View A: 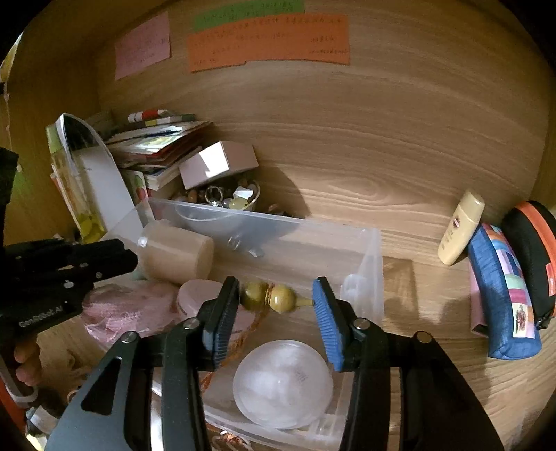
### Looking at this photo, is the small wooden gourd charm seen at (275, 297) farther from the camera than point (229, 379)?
nope

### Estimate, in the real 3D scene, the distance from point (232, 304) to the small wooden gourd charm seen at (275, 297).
roughly 2.6 cm

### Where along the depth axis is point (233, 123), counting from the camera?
roughly 25.4 cm

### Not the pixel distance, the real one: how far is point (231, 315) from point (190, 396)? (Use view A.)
roughly 4.9 cm

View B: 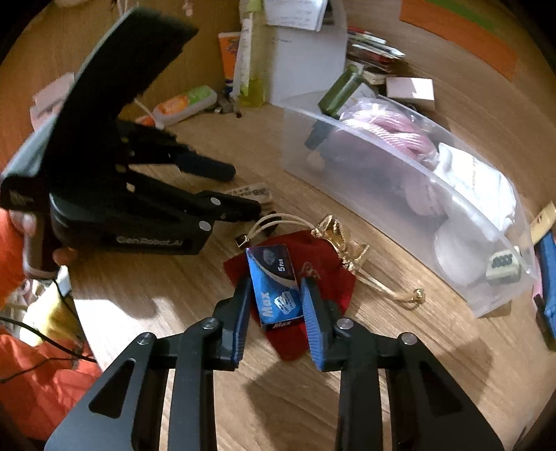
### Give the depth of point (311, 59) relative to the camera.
roughly 23.1 cm

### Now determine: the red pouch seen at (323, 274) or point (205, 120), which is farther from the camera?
point (205, 120)

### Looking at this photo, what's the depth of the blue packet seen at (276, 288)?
roughly 11.8 cm

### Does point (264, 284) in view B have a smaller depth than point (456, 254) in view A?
yep

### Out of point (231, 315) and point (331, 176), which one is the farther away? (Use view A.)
point (331, 176)

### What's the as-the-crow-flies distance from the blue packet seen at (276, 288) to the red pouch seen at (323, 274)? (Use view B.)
roughly 3.1 cm

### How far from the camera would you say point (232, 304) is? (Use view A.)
roughly 9.5 cm

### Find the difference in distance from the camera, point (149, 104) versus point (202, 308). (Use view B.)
roughly 13.9 cm

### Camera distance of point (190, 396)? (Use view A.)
roughly 4.1 cm

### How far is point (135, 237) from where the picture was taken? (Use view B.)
roughly 8.0 cm

